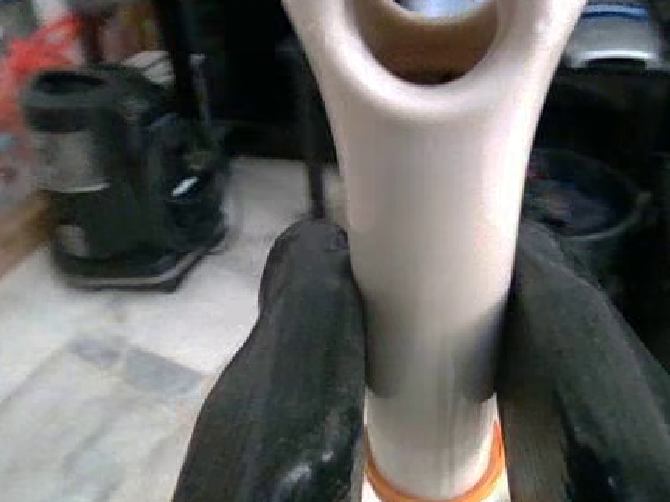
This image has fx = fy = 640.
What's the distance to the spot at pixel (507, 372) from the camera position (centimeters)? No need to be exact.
8

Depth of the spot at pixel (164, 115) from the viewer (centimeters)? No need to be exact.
107

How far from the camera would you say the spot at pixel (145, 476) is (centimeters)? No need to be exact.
90

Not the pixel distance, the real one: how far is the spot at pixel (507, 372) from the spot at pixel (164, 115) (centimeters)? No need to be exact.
106

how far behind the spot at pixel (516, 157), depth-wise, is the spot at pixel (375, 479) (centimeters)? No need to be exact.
4

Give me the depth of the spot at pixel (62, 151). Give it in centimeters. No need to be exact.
107

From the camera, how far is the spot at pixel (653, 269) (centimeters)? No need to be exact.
91

